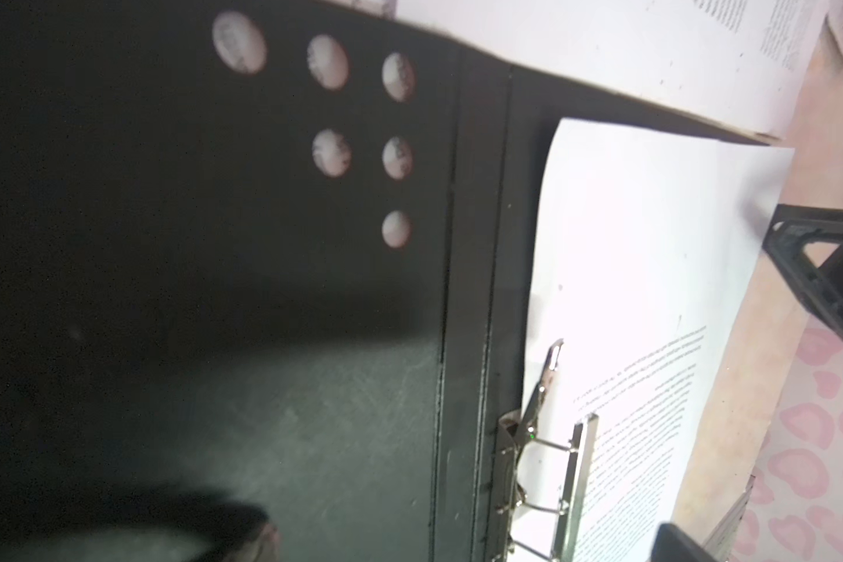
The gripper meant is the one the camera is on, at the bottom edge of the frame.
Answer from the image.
[INFO] the clip at x=577, y=486 horizontal side vs hand: right
[INFO] forward fingertip travel left to the clip at x=577, y=486: 39 millimeters
